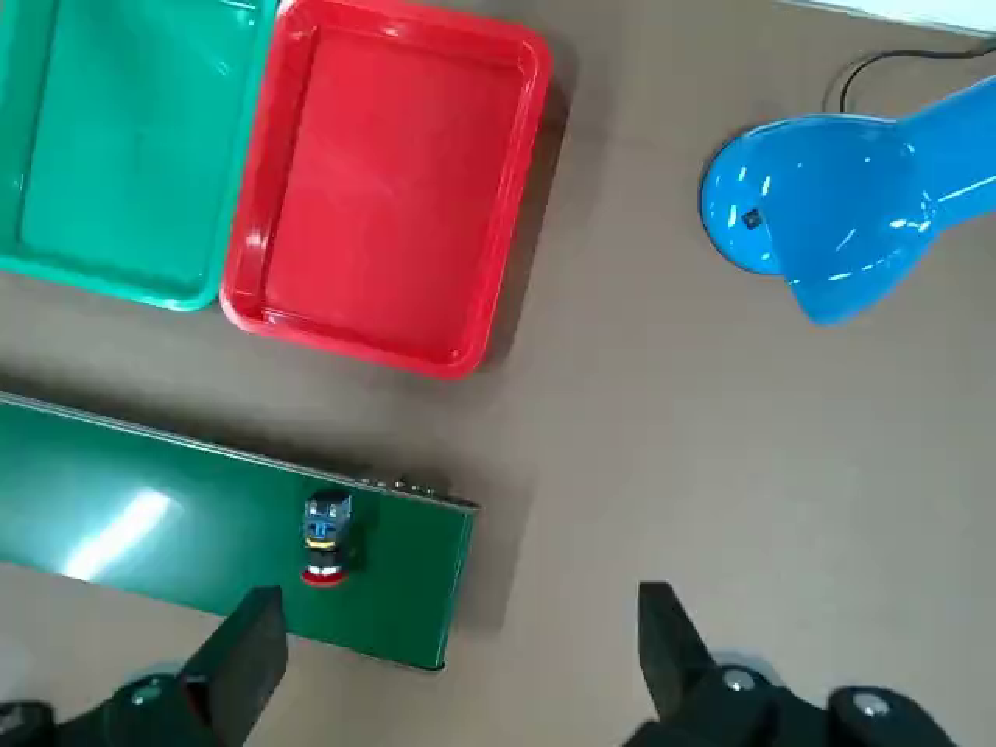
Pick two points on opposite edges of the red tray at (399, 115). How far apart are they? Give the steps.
Physical size ≈ 26.0 cm
Opposite edges: (250, 149), (517, 210)
Size in pixels = sqrt((517 - 250)^2 + (210 - 149)^2) = 274 px
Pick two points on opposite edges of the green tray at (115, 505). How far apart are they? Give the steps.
Physical size ≈ 15.3 cm
Opposite edges: (203, 609), (240, 452)
Size in pixels = sqrt((240 - 203)^2 + (609 - 452)^2) = 161 px
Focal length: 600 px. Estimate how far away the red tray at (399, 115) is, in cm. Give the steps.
Distance from the camera = focal length * physical size / size in pixels = 600 * 26.0 / 274 = 56.9 cm
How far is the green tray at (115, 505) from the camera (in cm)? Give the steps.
Distance from the camera = focal length * physical size / size in pixels = 600 * 15.3 / 161 = 57.0 cm
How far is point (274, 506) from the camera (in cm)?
55.0
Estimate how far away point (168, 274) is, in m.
0.608
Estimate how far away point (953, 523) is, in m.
0.580
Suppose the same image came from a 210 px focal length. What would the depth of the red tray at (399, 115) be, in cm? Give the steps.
Distance from the camera = focal length * physical size / size in pixels = 210 * 26.0 / 274 = 19.9 cm
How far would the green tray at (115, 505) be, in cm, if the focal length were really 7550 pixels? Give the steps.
Distance from the camera = focal length * physical size / size in pixels = 7550 * 15.3 / 161 = 717.5 cm
